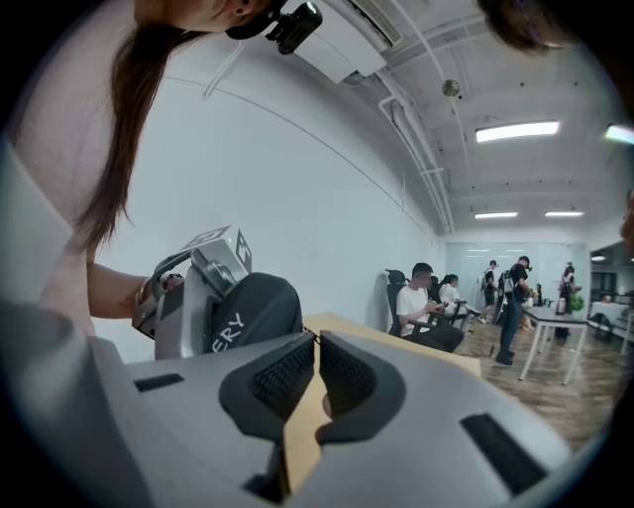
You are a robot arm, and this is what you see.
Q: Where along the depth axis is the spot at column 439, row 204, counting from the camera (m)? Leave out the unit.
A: 2.63
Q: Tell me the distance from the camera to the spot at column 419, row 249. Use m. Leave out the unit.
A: 2.65
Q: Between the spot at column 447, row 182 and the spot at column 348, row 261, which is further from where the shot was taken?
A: spot at column 447, row 182
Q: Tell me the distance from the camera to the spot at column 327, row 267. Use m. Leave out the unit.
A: 1.14
